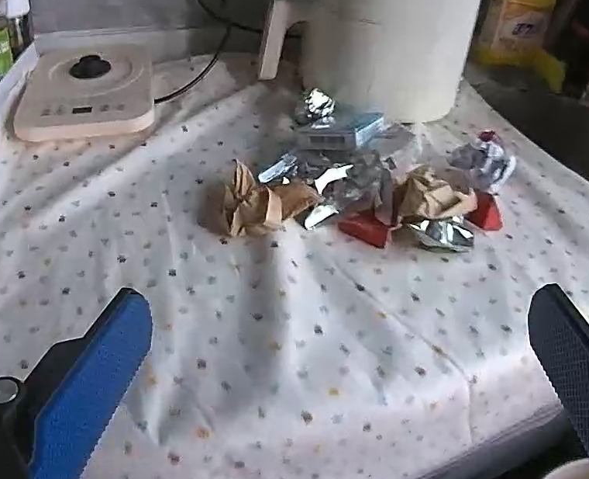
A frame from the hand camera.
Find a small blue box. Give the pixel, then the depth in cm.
x=339, y=131, 45.8 cm
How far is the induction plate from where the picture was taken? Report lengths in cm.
51.8
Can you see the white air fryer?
yes
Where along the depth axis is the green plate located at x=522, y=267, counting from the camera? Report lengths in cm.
no green plate in this image
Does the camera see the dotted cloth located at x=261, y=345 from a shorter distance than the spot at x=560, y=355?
no
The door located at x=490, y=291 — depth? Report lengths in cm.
no door in view
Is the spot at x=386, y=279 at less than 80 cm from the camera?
yes
